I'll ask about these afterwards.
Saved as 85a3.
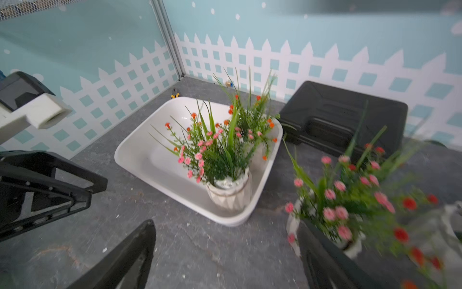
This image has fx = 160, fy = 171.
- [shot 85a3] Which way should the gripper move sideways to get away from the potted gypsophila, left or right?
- Left.
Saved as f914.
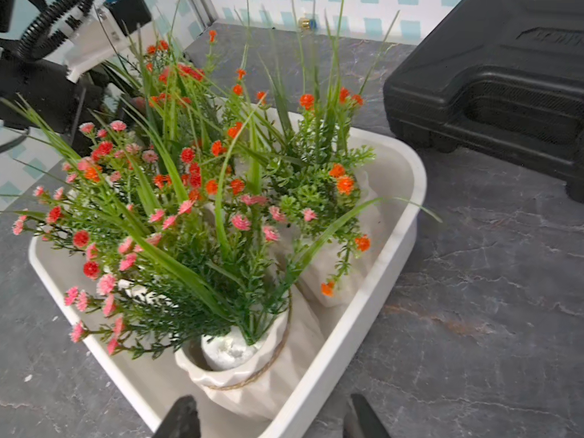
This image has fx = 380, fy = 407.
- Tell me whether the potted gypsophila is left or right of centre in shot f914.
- Left.
